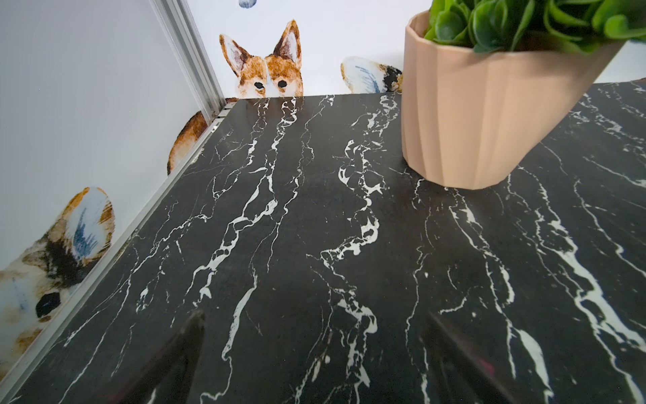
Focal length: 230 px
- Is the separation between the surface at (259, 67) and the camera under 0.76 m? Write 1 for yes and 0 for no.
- 1
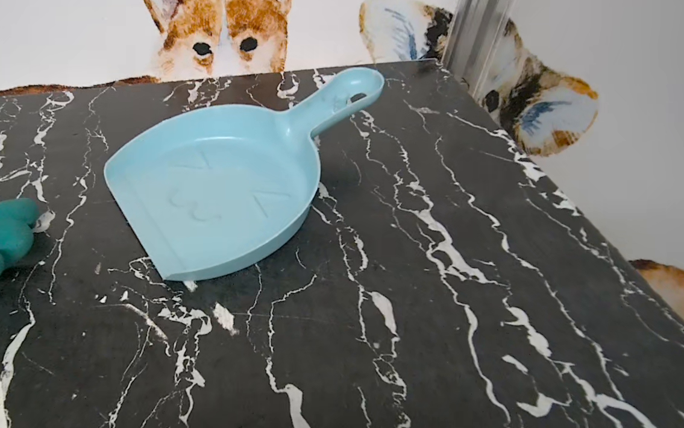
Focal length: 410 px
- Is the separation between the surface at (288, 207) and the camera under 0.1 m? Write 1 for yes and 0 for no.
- 0
